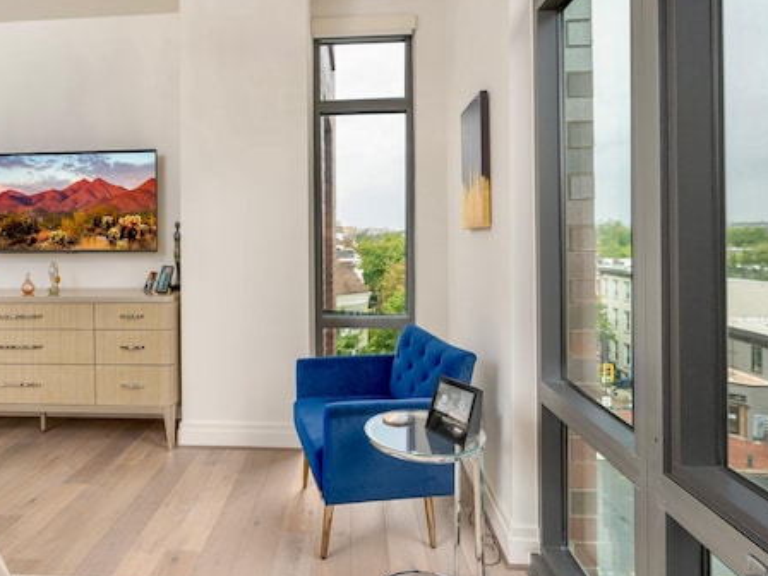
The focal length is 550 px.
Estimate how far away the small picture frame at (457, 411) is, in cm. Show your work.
Opposite edges: (466, 383), (447, 440)
True span ≈ 19.6 cm
Apparent span = √((466 − 447)² + (440 − 383)²) = 60 px
Depth = focal length × true span ÷ apparent span = 550 × 19.6 ÷ 60 = 179.7 cm
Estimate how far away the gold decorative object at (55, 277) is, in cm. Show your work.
Opposite edges: (54, 259), (55, 294)
True span ≈ 24.9 cm
Apparent span = √((55 − 54)² + (294 − 259)²) = 35 px
Depth = focal length × true span ÷ apparent span = 550 × 24.9 ÷ 35 = 391.3 cm
